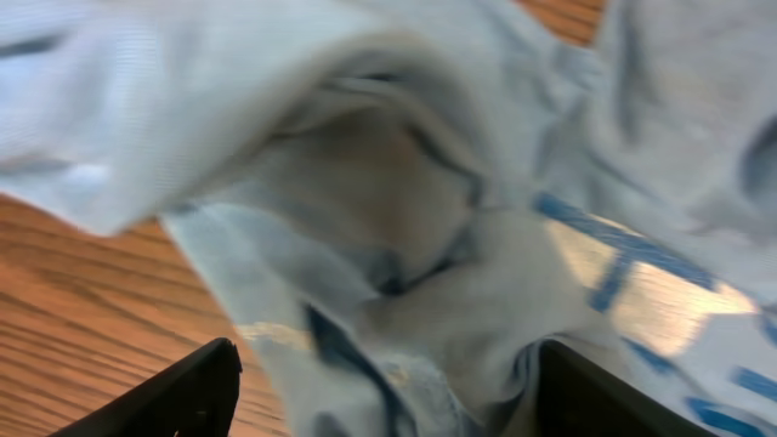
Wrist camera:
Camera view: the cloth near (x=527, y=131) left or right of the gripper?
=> right
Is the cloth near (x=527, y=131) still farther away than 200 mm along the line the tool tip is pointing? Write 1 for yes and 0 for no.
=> 0
